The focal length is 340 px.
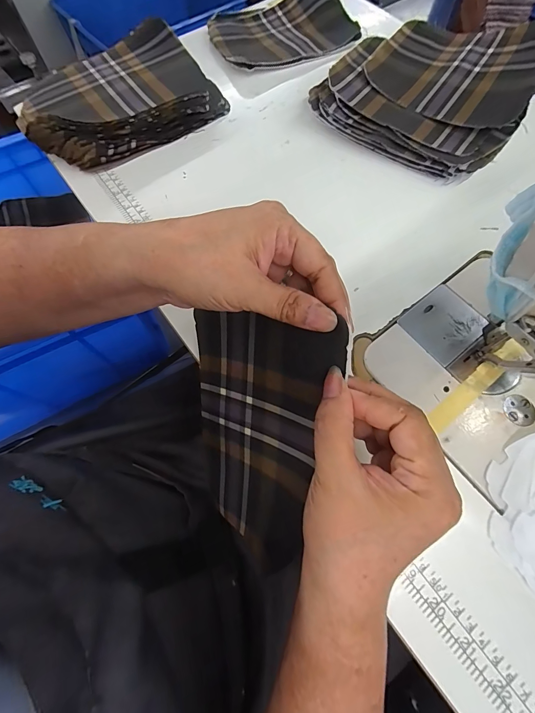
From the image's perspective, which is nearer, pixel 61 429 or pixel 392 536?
pixel 392 536

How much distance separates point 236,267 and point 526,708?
30.7 cm

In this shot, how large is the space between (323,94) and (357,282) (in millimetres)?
246

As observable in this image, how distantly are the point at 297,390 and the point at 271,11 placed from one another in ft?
1.88

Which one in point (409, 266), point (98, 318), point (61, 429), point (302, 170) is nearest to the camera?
point (98, 318)

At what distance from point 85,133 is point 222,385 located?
300 mm

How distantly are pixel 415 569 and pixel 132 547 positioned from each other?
21.8 centimetres

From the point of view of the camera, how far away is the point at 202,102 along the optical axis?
0.38m

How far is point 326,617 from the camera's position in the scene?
182 millimetres

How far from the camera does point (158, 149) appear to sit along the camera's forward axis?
386mm

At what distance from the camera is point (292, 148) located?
38.9 cm

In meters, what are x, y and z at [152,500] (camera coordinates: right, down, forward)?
(-0.117, 0.143, 0.358)

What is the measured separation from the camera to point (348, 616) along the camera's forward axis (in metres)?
0.18

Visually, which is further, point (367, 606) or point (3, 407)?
point (3, 407)

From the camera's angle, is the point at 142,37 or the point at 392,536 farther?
the point at 142,37

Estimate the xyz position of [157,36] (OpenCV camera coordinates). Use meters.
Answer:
(-0.134, -0.391, 0.387)

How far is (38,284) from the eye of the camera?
0.673 ft

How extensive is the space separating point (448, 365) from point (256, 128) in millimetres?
349

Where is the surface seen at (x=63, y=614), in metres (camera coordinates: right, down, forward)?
(-0.100, 0.125, 0.178)

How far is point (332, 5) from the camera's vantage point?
451 mm

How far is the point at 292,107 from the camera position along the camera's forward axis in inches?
15.66

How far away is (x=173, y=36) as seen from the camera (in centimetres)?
38.9

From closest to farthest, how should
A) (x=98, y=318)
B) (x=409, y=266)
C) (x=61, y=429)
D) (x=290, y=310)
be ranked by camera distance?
(x=290, y=310)
(x=98, y=318)
(x=409, y=266)
(x=61, y=429)
